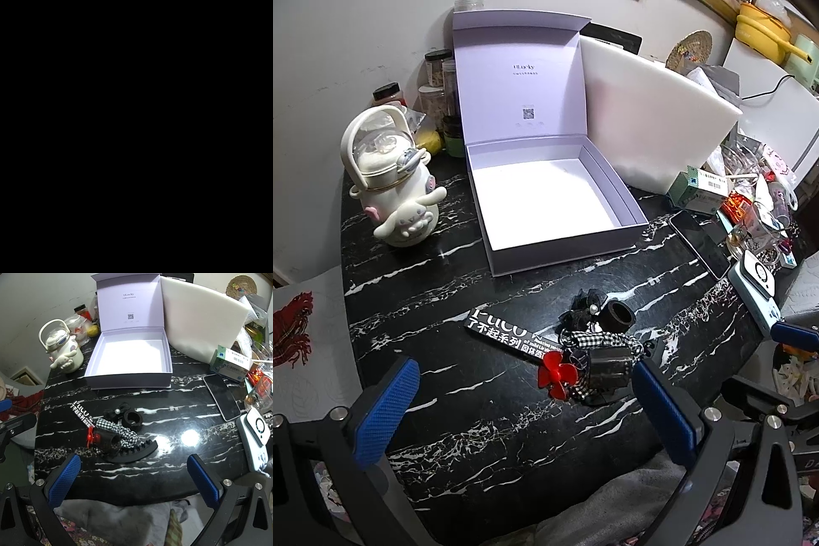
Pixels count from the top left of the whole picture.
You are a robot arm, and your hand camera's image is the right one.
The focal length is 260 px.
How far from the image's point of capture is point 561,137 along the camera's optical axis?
1.391 ft

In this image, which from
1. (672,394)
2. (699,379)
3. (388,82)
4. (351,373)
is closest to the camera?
(672,394)

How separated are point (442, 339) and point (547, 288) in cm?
14.9

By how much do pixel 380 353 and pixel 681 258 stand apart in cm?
47.5

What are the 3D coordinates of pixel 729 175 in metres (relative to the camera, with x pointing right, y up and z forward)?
(0.429, 0.227, 0.455)

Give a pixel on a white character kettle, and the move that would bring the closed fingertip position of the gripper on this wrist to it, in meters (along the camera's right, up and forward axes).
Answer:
[398, 189], offset (-0.151, 0.136, 0.116)

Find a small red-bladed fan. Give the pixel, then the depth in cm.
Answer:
(560,376), 25.7 cm

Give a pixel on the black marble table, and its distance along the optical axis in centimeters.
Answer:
[440, 319], 29.6 centimeters

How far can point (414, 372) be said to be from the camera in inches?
3.81

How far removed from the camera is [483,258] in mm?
346

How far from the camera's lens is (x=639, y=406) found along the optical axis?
276 mm

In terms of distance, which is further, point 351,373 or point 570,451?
point 351,373

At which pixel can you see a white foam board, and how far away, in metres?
(650, 126), 0.361 metres

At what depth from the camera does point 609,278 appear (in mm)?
359

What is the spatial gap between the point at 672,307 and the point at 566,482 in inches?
11.00

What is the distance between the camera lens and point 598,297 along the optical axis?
312mm

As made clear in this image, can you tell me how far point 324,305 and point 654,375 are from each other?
79.4 centimetres

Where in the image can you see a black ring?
(618,315)

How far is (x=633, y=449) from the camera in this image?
24.8cm

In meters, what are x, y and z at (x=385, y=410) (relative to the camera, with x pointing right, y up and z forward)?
(-0.056, -0.049, 0.069)

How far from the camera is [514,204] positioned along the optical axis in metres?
0.396
